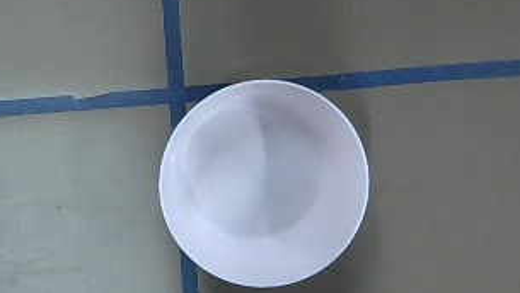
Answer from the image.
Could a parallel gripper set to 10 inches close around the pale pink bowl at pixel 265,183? Yes.
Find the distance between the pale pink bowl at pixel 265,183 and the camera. Around 48.5 centimetres.
